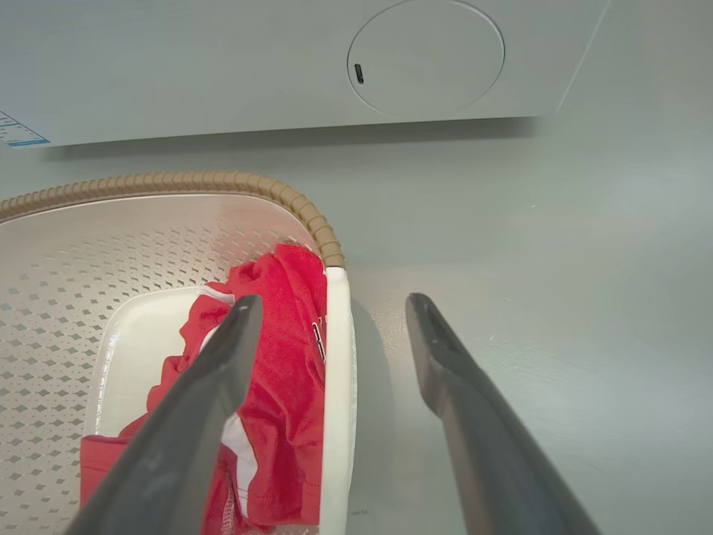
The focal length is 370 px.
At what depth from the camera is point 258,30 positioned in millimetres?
273

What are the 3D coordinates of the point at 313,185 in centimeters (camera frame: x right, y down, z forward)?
(-4.5, -8.4, 38.2)

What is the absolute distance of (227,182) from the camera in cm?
21.1

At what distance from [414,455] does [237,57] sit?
34.3 cm

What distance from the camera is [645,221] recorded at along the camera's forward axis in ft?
1.026

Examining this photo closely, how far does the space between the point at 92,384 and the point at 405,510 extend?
0.284 metres

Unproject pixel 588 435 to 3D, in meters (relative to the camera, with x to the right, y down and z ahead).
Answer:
(0.170, 0.123, 0.259)

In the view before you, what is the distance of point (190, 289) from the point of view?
32.8 centimetres

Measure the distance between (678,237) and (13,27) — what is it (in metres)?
0.557

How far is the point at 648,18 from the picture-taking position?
386mm

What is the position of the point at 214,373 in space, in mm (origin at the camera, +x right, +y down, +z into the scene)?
(-32, 24, 80)

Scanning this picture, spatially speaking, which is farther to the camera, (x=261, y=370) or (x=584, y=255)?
(x=584, y=255)

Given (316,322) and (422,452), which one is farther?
(422,452)

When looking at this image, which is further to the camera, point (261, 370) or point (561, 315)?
point (561, 315)

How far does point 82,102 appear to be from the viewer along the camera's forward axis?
1.160 ft

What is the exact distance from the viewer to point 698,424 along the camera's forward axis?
0.251 meters

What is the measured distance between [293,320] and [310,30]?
0.209 meters

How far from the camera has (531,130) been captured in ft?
1.192

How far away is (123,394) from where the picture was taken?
0.301m

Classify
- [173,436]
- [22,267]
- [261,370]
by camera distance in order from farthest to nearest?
[22,267]
[261,370]
[173,436]

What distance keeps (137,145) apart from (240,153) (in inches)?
5.72

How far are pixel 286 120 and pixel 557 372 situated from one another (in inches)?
12.86

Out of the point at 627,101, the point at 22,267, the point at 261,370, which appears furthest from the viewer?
the point at 627,101
